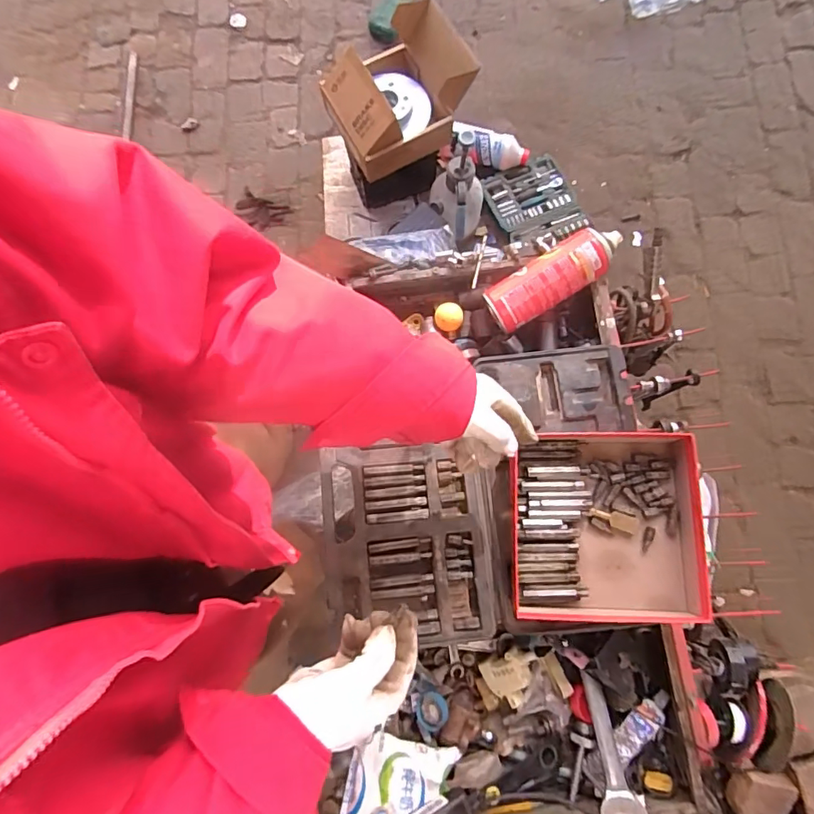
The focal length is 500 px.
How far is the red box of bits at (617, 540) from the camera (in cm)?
57.6
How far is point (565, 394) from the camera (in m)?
0.62
